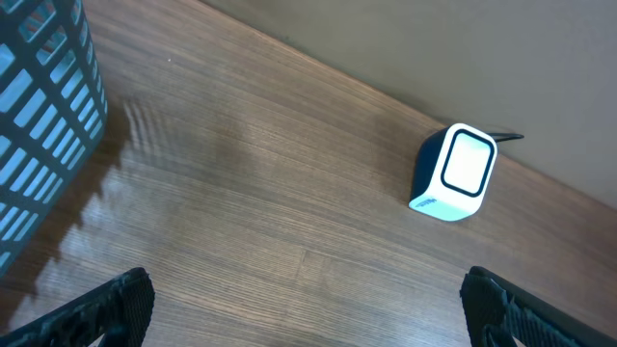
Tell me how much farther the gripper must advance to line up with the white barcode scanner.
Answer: 32.4 centimeters
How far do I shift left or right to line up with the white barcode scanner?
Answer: Right: 20.2 centimeters
